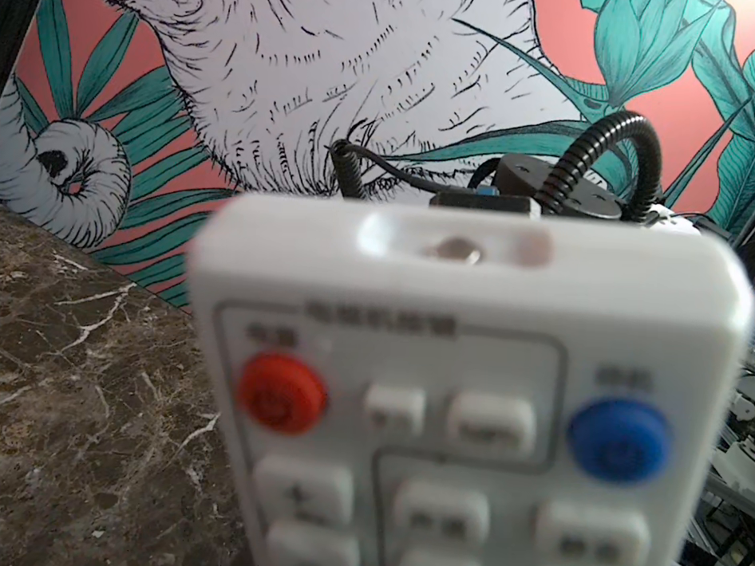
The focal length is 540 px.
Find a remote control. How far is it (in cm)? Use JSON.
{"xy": [473, 373], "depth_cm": 4.9}
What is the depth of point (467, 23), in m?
0.72
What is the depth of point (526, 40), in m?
0.72
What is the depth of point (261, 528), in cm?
6.1
